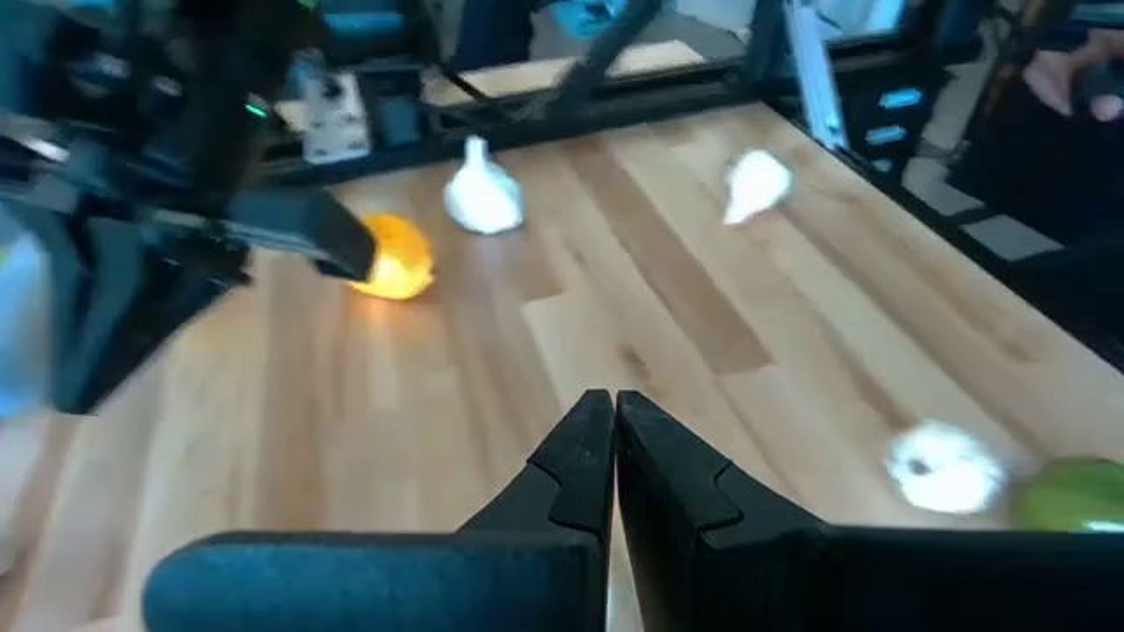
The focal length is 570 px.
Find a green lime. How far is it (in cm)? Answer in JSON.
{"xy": [1072, 499], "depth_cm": 23.8}
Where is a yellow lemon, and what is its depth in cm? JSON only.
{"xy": [399, 280], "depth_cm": 36.6}
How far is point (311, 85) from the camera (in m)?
0.58
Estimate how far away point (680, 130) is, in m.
0.54
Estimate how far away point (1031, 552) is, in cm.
3.5
